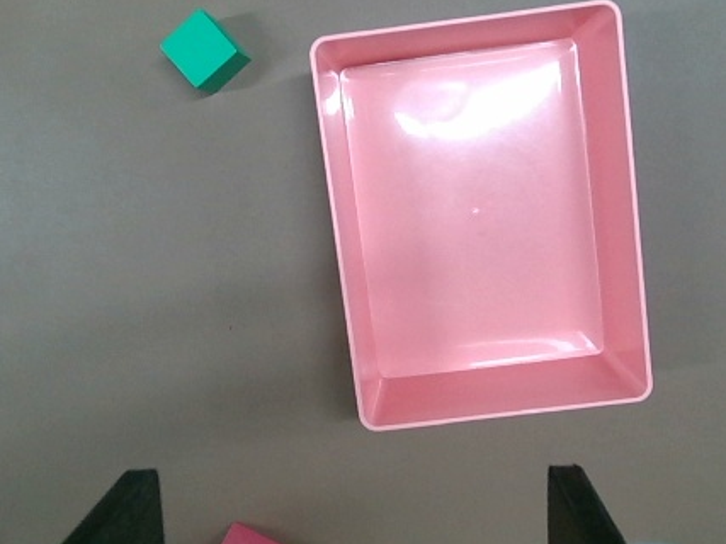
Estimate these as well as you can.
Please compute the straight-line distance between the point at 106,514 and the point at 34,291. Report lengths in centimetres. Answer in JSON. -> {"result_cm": 59.7}
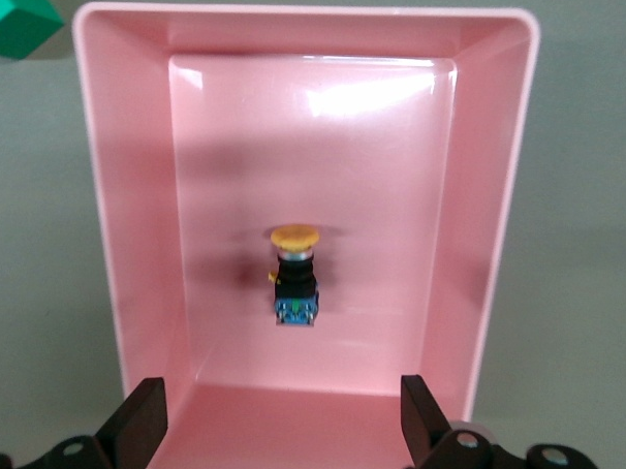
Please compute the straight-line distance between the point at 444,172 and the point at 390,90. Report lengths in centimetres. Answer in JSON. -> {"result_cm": 7.5}
